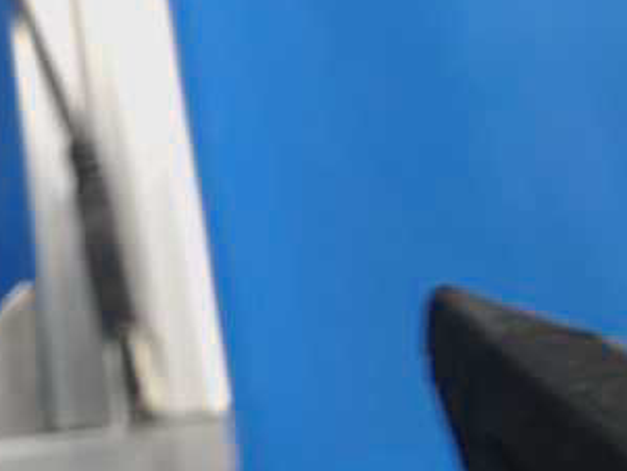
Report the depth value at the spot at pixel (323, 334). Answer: I'd say 27 centimetres.
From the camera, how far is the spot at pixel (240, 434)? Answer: Around 25 centimetres.
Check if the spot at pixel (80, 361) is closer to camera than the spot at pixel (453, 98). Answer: yes
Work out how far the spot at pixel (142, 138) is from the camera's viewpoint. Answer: Its depth is about 24 centimetres.
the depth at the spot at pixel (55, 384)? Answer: Approximately 22 centimetres.
